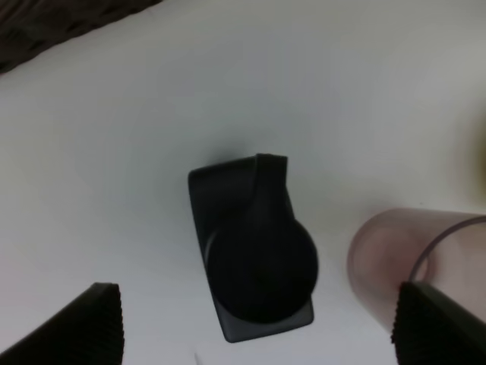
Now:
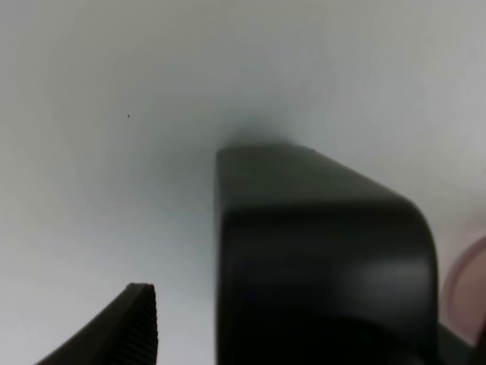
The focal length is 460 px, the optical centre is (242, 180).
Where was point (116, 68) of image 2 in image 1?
[132, 118]
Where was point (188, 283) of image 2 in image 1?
[179, 259]
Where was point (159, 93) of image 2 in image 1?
[159, 132]
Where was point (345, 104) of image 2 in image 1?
[277, 136]
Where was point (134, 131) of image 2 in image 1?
[142, 157]
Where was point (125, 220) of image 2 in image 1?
[137, 216]
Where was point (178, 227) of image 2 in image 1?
[171, 220]
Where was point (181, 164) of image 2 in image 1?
[173, 177]
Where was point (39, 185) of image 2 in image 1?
[81, 193]
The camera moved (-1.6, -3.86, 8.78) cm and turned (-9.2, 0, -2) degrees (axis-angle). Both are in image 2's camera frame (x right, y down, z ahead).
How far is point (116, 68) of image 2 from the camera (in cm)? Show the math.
Same point in image 1: (132, 118)
Lens distortion: small
Corrected for the turn = (132, 118) rotated by (9.2, 0, 2) degrees = (132, 36)
Disparity in y = 36 − 68 = -32 px
Pixels from centre = 36 − 180 = -144 px
Depth = (focal length × move down − pixels from centre × move ahead) ÷ disparity = (460 × (-3.86) − (-144) × 8.78) ÷ (-32) = (-1775.6 − (-1264.32)) ÷ (-32) = -511.28 ÷ (-32) = 16.0 cm
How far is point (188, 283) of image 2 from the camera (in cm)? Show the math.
Same point in image 1: (179, 259)
Lens distortion: small
Corrected for the turn = (179, 259) rotated by (9.2, 0, 2) degrees = (178, 182)
Disparity in y = 182 − 283 = -101 px
Pixels from centre = 182 − 180 = 2 px
Depth = (focal length × move down − pixels from centre × move ahead) ÷ disparity = (460 × (-3.86) − 2 × 8.78) ÷ (-101) = (-1775.6 − 17.56) ÷ (-101) = -1793.16 ÷ (-101) = 17.8 cm
